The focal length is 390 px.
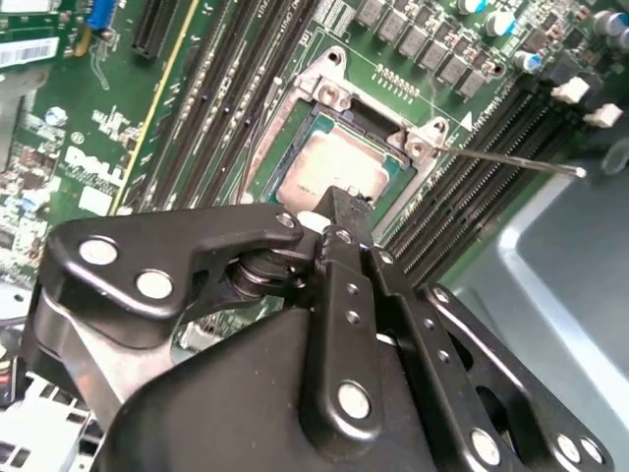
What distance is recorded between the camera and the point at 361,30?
0.156 meters

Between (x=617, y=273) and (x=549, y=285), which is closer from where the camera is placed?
(x=617, y=273)

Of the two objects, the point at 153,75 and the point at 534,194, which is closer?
the point at 153,75

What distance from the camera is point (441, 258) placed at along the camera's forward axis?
20.9 cm

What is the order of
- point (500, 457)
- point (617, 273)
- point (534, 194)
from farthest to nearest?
point (534, 194) > point (617, 273) > point (500, 457)

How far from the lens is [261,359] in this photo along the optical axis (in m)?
0.071

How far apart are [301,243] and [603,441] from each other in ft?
0.378

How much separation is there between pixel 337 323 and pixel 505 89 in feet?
0.472

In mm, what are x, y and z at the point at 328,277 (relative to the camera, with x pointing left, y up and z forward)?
(-4, -11, 94)

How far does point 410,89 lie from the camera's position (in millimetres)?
167

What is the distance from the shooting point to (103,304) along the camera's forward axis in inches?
2.53

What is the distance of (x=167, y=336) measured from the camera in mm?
71

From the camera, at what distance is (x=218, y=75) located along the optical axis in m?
0.161

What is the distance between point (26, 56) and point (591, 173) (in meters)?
0.225

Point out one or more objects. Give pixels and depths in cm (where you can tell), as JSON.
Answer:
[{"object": "cpu", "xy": [331, 170], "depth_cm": 17.8}, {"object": "thin wire locking lever", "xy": [521, 160]}]

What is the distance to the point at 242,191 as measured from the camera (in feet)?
0.618

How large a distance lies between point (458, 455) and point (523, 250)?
0.153 meters

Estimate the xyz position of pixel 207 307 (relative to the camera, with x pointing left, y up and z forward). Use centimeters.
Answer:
(2.8, -1.9, 10.3)
